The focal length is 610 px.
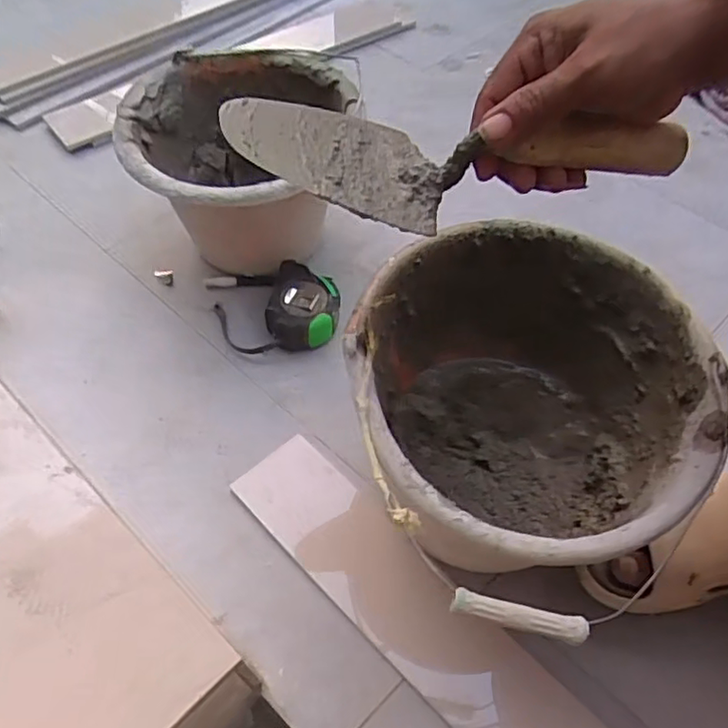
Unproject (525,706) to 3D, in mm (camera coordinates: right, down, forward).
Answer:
(175, 371, 624)

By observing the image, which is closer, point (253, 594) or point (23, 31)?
point (253, 594)

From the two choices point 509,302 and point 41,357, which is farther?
point 41,357

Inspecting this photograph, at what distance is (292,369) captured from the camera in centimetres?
67.2

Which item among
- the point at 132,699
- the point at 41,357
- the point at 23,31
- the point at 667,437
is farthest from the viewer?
the point at 23,31

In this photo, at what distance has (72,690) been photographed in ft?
1.252

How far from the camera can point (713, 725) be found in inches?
18.62

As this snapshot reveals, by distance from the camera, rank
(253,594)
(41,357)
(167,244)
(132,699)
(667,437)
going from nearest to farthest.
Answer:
1. (132,699)
2. (667,437)
3. (253,594)
4. (41,357)
5. (167,244)

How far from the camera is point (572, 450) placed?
0.577 metres

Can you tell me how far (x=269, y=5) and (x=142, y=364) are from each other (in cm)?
82.1

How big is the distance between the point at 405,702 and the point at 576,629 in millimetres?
199

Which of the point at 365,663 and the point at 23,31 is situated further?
the point at 23,31

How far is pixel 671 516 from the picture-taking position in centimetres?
37.3

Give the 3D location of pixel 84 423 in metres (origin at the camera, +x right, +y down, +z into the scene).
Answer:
(-0.284, 0.063, 0.615)

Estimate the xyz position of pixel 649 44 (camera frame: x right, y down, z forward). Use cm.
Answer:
(14.7, -16.2, 34.2)

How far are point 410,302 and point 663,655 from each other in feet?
1.223

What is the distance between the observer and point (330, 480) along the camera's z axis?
58.6 cm

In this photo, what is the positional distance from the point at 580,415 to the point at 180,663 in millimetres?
407

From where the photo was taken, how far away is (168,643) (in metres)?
0.406

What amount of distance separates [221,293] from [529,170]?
432mm

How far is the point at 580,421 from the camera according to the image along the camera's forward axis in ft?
1.896

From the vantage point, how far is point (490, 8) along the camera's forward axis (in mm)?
1225

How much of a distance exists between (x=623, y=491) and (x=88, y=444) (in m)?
0.495
